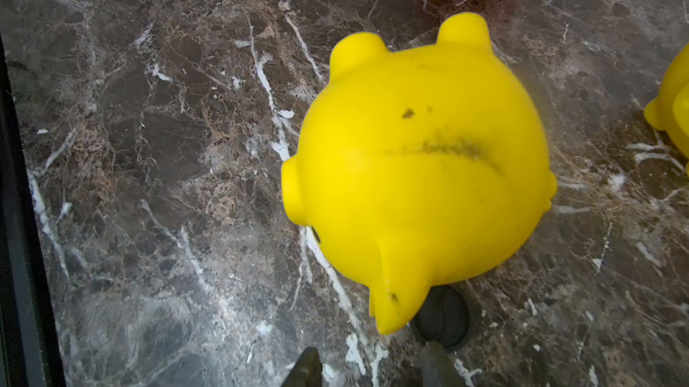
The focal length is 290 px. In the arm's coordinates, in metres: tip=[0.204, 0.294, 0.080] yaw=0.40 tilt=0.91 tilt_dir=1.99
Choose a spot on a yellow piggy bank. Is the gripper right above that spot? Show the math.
Yellow piggy bank: at (418, 180)
Spot straight below the gripper: (373, 355)
Gap right in the image ~ 0.013 m
Gap up in the image ~ 0.044 m
Image right, in the arm's axes = (cos(yaw), sin(yaw)) = (cos(0.40), sin(0.40)) = (0.921, 0.389)
Image up, in the arm's axes = (-sin(yaw), cos(yaw)) = (-0.389, 0.921)
Move = gap right * image right + gap up * image up = 0.013 * (0.921, 0.389) + 0.044 * (-0.389, 0.921) = (-0.005, 0.046) m
Goal = tip + move = (0.204, 0.294) + (-0.005, 0.046) = (0.199, 0.340) m
Length of the move = sqrt((-0.005)**2 + 0.046**2) = 0.046 m
Lined up (within 0.02 m)? 0.046 >= 0.02, so no
